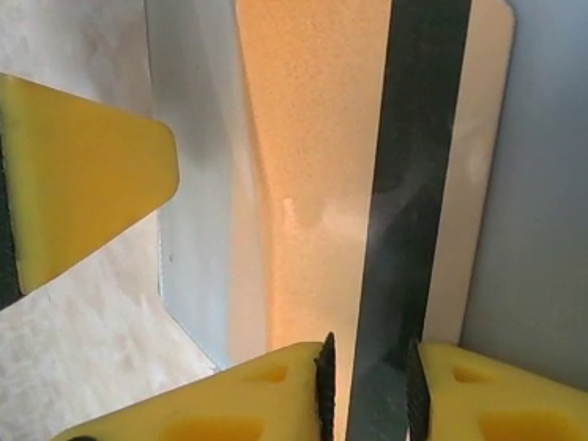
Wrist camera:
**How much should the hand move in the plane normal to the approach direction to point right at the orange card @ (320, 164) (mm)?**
8 to the left, 26 up

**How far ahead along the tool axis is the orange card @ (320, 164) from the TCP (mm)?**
19

